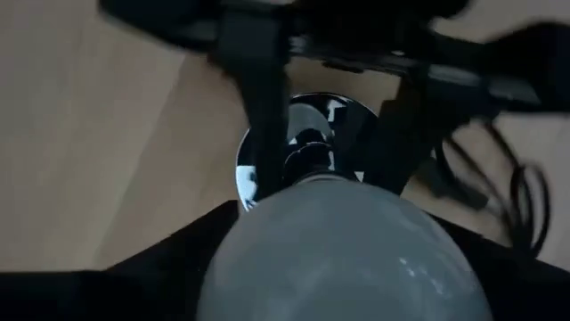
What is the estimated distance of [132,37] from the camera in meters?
0.18

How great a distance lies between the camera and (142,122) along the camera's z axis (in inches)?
7.35

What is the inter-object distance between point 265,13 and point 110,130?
139 mm

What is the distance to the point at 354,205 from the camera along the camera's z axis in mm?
61

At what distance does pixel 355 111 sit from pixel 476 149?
0.10 m

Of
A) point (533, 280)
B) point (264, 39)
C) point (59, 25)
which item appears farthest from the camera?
point (59, 25)

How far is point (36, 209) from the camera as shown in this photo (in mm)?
188

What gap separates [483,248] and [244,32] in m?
0.10

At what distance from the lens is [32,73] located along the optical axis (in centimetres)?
18.0

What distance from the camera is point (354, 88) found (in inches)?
7.61

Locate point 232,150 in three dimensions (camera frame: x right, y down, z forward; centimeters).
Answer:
(-3.6, -0.8, 19.2)

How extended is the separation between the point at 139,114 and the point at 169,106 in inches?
0.79

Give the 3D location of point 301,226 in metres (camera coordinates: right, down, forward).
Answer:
(0.003, 0.013, 0.059)

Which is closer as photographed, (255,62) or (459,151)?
(255,62)

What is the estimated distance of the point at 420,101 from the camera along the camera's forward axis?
3.93 inches

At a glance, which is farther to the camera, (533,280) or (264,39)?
(264,39)

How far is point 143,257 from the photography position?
6.6cm
